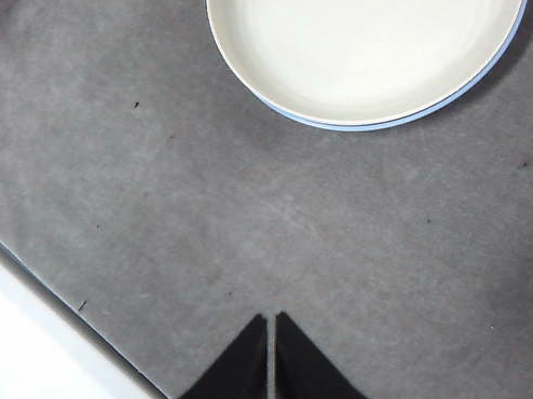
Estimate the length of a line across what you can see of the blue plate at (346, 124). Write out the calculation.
Real size ≈ 18.4 cm
Edges: (216, 43), (509, 43)
Size in the image = 509 − 216 = 293 px
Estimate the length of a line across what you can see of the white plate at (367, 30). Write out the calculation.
Real size ≈ 18.4 cm
Edges: (216, 43), (509, 43)
Size in the image = 509 − 216 = 293 px
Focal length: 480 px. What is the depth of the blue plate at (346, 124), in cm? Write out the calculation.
Distance from the camera = focal length × real size / size in the image = 480 × 18.4 / 293 = 30.1 cm
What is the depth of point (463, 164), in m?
0.304
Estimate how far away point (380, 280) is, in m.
0.305
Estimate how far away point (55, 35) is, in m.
0.415
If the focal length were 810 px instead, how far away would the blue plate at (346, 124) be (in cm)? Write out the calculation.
Distance from the camera = focal length × real size / size in the image = 810 × 18.4 / 293 = 50.9 cm
